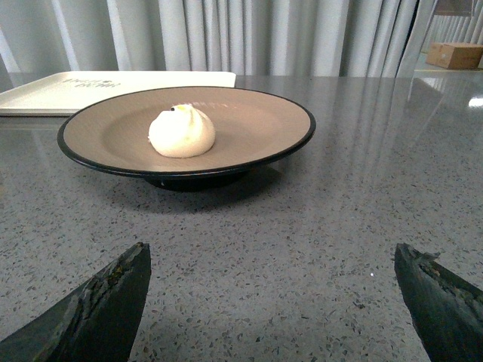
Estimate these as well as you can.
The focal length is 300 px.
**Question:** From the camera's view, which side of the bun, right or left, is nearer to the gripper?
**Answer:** right

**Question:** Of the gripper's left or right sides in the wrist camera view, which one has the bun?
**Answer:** left

